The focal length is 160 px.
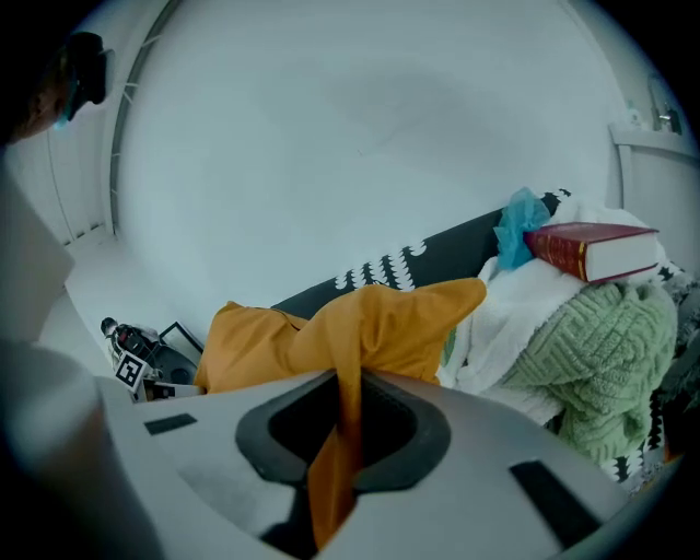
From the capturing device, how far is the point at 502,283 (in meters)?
0.264

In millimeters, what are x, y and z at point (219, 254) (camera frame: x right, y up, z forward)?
(-651, 144, 697)

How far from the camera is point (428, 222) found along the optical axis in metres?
0.430

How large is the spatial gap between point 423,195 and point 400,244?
157 millimetres

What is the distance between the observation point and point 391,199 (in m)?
0.427

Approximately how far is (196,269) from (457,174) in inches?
53.40

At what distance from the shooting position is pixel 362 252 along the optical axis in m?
0.529

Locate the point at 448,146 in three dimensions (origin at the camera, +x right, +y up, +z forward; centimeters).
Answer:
(25.7, 35.3, 31.4)

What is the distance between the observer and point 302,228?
53.3 cm

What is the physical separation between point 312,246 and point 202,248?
684 millimetres

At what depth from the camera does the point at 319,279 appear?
0.626 metres

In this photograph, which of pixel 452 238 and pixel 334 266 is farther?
pixel 334 266

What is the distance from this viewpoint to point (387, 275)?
47.2 centimetres

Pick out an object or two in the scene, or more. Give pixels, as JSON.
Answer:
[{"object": "red book", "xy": [590, 248]}]

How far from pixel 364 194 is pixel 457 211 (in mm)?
268

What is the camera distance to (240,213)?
557 millimetres

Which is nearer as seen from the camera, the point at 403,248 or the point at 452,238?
the point at 452,238

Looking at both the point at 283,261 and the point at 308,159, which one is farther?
the point at 283,261
